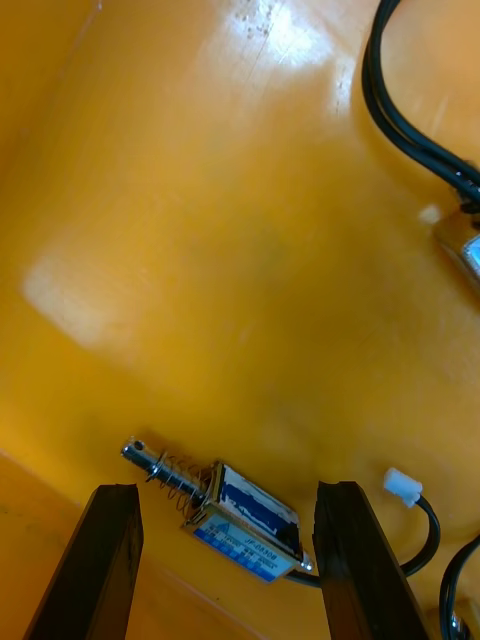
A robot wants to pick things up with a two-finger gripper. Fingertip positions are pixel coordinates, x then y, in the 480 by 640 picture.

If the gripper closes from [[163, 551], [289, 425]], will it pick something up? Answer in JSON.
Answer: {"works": true}

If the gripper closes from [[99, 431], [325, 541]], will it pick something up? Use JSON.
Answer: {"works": true}

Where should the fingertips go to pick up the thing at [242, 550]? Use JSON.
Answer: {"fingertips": [[171, 529], [258, 446]]}

